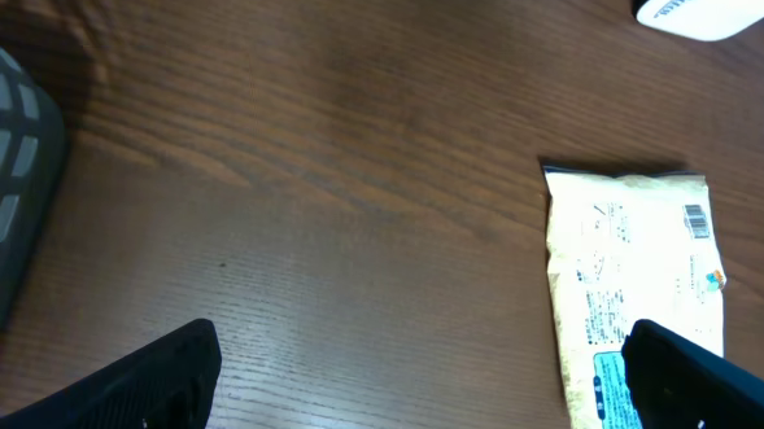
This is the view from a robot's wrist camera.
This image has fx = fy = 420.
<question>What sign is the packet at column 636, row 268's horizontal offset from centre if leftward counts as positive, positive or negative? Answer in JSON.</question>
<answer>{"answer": "negative"}</answer>
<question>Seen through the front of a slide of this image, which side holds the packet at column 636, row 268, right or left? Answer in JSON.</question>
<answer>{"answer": "right"}</answer>
